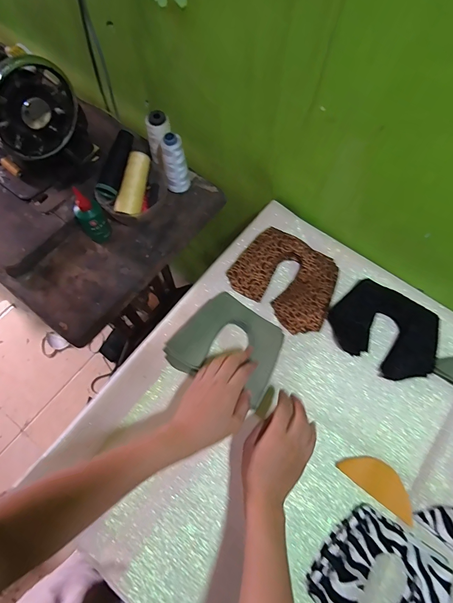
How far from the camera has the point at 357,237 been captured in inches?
22.51

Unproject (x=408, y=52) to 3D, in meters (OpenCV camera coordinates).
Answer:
(0.176, -0.241, 0.326)

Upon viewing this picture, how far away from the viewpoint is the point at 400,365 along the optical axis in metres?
0.506

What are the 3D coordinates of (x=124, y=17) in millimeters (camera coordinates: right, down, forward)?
(-163, -457, 542)

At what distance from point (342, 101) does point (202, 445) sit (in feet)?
1.479

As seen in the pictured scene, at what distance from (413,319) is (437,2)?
1.271 feet

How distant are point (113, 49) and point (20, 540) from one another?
72.7cm

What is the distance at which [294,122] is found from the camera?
0.490 m

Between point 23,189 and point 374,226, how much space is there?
612 millimetres

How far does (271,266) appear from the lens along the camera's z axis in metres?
0.564

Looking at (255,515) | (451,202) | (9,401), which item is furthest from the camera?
(9,401)

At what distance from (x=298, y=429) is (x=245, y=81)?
49.1 cm

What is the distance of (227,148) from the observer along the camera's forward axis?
0.646m

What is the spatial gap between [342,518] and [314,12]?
0.607 metres

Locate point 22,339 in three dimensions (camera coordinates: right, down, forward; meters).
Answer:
(-0.763, 0.144, 1.261)

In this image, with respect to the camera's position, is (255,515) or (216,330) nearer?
(255,515)

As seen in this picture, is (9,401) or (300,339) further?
(9,401)

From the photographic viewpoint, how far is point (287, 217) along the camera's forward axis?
0.617m

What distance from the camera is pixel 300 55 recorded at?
410 mm

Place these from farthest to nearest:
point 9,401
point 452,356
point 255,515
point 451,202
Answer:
point 9,401
point 452,356
point 451,202
point 255,515

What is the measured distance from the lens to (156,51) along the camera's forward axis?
22.14 inches

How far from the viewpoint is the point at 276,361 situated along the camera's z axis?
0.520 metres

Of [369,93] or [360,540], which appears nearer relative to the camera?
[369,93]
